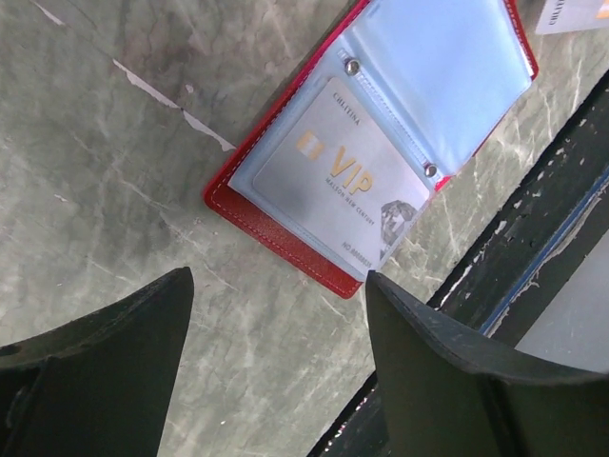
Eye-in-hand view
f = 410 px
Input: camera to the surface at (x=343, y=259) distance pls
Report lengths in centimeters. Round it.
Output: about 20 centimeters
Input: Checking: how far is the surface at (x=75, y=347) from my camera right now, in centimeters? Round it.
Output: about 8 centimeters
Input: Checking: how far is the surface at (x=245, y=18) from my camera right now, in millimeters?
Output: about 145 millimeters
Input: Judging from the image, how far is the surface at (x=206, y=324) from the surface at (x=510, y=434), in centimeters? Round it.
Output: about 15 centimeters
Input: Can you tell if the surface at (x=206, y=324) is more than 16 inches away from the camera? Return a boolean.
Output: false
